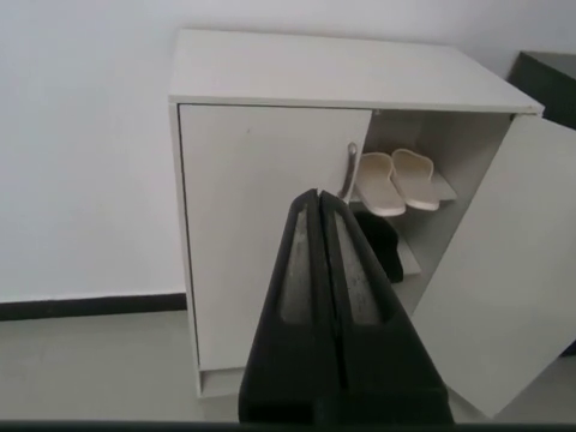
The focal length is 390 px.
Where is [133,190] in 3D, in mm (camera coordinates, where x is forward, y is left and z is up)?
(526, 206, 35)

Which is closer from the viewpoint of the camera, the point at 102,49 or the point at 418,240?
the point at 102,49

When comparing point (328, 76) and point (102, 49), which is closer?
point (328, 76)

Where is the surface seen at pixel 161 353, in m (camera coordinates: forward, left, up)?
(0.622, 0.201, -0.219)

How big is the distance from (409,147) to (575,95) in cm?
19.1

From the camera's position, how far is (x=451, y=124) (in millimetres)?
461

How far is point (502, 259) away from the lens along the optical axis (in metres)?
0.41

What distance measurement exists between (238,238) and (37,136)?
0.942 ft

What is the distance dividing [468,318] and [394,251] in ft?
0.41

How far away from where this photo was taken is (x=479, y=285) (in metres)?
0.44

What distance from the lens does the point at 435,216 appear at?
0.50 metres

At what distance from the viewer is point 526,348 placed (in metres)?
0.43

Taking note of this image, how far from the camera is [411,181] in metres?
0.44

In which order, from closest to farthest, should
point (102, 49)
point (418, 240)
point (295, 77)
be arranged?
point (295, 77)
point (102, 49)
point (418, 240)

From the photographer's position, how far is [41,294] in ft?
2.05

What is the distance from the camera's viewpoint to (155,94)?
1.474 ft

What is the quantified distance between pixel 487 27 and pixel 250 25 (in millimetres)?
278

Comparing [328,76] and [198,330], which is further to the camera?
[198,330]

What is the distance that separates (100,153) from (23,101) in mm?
94

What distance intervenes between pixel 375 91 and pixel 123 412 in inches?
21.36

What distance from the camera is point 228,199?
1.112 feet

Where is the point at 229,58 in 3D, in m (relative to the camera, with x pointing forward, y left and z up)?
(0.338, 0.050, 0.135)

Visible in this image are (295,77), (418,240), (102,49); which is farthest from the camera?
(418,240)
